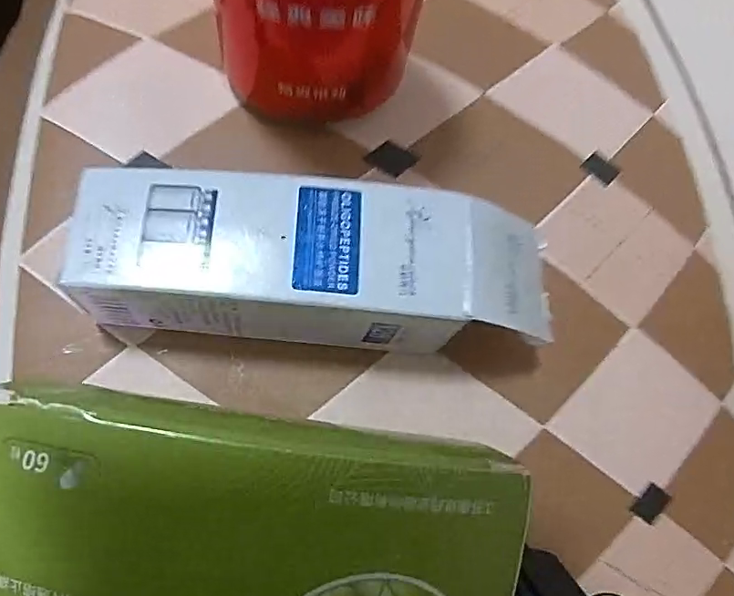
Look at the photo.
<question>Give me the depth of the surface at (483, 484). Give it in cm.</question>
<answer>Roughly 8.0 cm from the viewpoint.</answer>
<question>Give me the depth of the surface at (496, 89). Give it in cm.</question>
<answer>Roughly 19.5 cm from the viewpoint.</answer>
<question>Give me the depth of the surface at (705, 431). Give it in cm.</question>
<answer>Roughly 17.1 cm from the viewpoint.</answer>
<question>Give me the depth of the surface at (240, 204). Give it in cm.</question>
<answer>Roughly 13.1 cm from the viewpoint.</answer>
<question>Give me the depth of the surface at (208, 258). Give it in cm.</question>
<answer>Roughly 12.6 cm from the viewpoint.</answer>
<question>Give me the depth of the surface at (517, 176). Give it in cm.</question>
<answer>Roughly 18.5 cm from the viewpoint.</answer>
